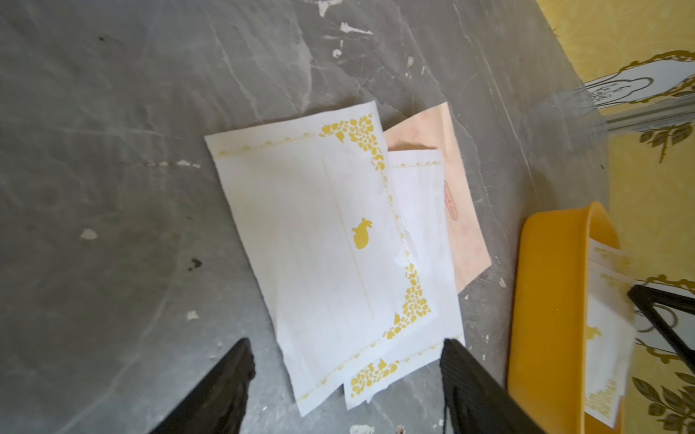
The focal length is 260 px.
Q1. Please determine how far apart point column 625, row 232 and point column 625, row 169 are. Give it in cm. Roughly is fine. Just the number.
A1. 14

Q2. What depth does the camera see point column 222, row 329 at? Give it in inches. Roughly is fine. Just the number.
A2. 5

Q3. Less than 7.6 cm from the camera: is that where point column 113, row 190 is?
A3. No

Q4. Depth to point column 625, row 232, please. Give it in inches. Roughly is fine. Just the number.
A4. 24

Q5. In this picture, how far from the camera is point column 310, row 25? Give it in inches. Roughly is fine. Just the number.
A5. 6

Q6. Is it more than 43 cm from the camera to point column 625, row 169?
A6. Yes

